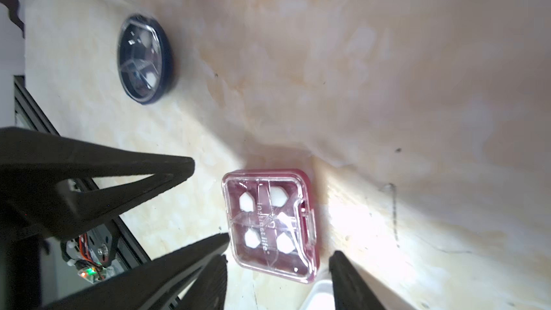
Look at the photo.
Measured sideways from the fingers, the position of the lid at (269, 208) is 0.8 centimeters left.
Ignoring sideways offset, the lid at (269, 208) is ahead of the fingertips along the gripper's pointing direction by 5.8 centimeters.
